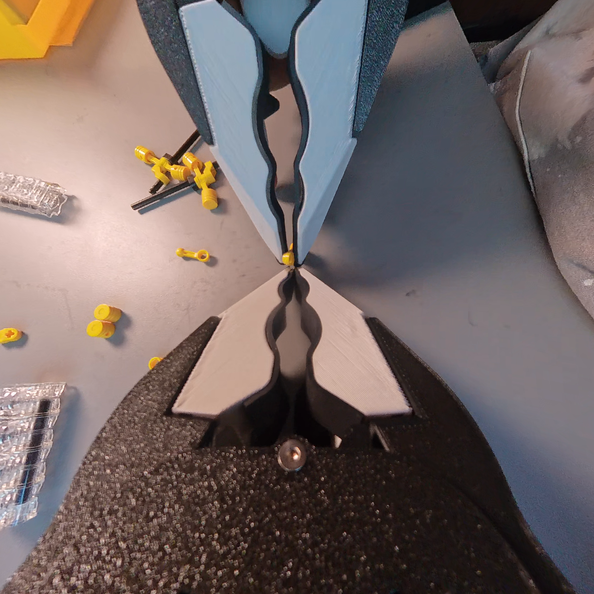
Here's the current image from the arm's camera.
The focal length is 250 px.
How far does the surface at 325,451 lie from the point of view of this shot (centimeters)?

5.3

The surface at 575,439 is less than 6 centimetres from camera, true? True or false?

False

i need the depth for the surface at 247,109
Give it in centimeters.

9.8

Can you tell how far the surface at 211,135 is from the camera (centimeters)?

10.4

